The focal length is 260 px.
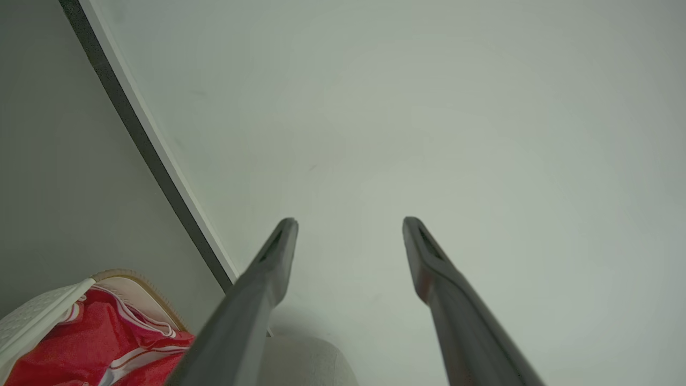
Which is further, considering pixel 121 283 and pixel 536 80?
pixel 536 80

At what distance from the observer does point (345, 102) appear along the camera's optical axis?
1.718 feet

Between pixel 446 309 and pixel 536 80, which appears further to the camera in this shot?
pixel 536 80

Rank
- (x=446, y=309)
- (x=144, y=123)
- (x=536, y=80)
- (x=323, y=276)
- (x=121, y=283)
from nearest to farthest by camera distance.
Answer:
(x=446, y=309) < (x=121, y=283) < (x=536, y=80) < (x=144, y=123) < (x=323, y=276)

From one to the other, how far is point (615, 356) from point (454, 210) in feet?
2.835

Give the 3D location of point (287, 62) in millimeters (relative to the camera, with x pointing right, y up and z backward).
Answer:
(-108, 272, -496)

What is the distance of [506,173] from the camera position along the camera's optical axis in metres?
0.574

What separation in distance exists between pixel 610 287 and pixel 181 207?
1.180 meters

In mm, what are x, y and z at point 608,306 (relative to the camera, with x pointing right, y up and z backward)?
(776, -299, -729)

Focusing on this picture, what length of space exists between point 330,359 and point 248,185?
48.9cm

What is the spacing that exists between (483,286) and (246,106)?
0.755 metres

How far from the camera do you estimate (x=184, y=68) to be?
20.00 inches

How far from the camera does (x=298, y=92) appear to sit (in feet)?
1.704

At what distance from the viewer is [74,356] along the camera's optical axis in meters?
0.302

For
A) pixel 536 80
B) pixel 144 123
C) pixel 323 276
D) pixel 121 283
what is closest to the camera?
pixel 121 283

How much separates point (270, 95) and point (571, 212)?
73.2cm

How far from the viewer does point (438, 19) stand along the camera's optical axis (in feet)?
1.482

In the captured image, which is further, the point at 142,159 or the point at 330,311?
the point at 330,311

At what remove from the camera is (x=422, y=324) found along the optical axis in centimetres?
80.8

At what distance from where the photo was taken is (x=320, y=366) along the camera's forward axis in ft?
2.104

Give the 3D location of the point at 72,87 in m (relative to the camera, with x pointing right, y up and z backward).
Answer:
(-0.516, 0.223, -0.465)

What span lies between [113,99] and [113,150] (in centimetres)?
11.1

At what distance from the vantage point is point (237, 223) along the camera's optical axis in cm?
67.5
